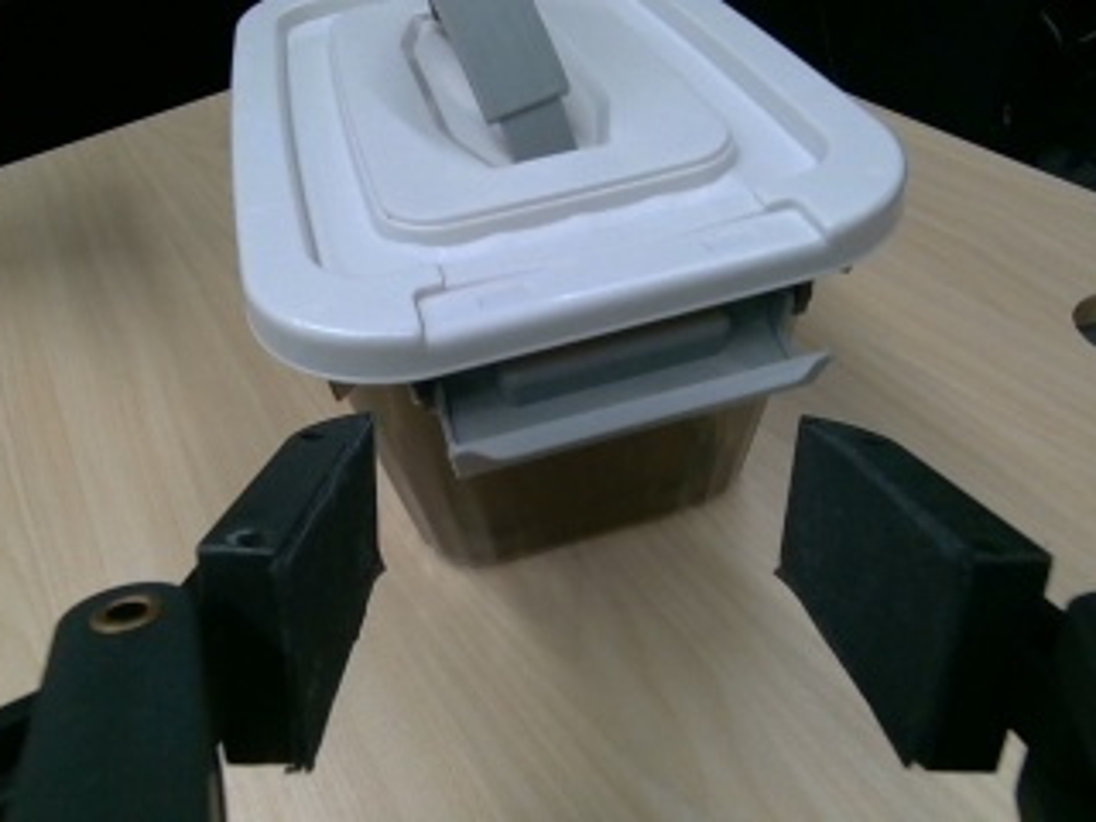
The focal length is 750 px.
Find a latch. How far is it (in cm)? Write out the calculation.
Location: (631, 392)
Edges: (442, 431), (789, 337)
Span in the image = √((789 - 442)² + (431 - 337)²) = 360 px
Physical span ≈ 8.9 cm
Distance from the camera = focal length × physical span / span in the image = 750 × 8.9 / 360 = 18.5 cm
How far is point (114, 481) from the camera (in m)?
0.31
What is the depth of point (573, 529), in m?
0.26
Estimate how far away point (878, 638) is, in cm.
8.0
